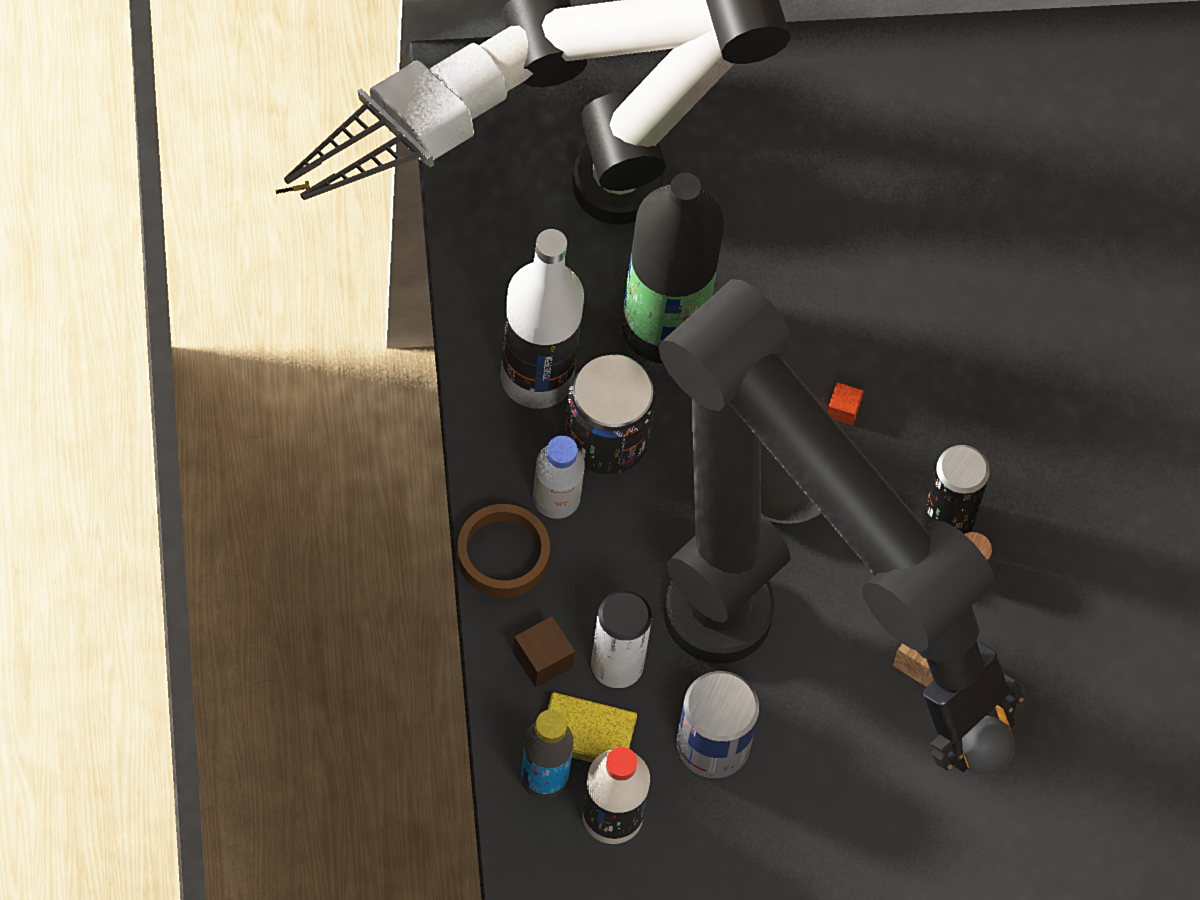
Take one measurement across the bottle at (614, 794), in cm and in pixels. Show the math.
Real size ≈ 5.9 cm
Edge pixels: (586, 790), (646, 800)
Size in pixels = √((646 − 586)² + (800 − 790)²) = 61 px
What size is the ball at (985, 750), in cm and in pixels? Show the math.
Real size ≈ 5.5 cm
Edge pixels: (967, 769), (1008, 728)
Size in pixels = √((1008 − 967)² + (769 − 728)²) = 58 px
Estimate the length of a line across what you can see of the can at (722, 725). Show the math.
Real size ≈ 7.1 cm
Edge pixels: (681, 717), (753, 731)
Size in pixels = √((753 − 681)² + (731 − 717)²) = 73 px
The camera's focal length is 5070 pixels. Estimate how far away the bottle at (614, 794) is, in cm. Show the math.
Distance = focal length × real size / size in pixels = 5070 × 5.9 / 61 = 490.4 cm
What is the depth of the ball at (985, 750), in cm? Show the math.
Distance = focal length × real size / size in pixels = 5070 × 5.5 / 58 = 480.8 cm
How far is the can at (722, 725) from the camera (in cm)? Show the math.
Distance = focal length × real size / size in pixels = 5070 × 7.1 / 73 = 493.1 cm
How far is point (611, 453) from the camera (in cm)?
513.3
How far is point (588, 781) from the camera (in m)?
4.934
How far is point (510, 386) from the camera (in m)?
5.194
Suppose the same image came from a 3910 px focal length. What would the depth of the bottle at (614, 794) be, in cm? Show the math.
Distance = focal length × real size / size in pixels = 3910 × 5.9 / 61 = 378.2 cm
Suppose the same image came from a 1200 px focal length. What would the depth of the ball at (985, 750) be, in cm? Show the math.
Distance = focal length × real size / size in pixels = 1200 × 5.5 / 58 = 113.8 cm
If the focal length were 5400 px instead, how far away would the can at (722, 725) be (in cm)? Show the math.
Distance = focal length × real size / size in pixels = 5400 × 7.1 / 73 = 525.2 cm
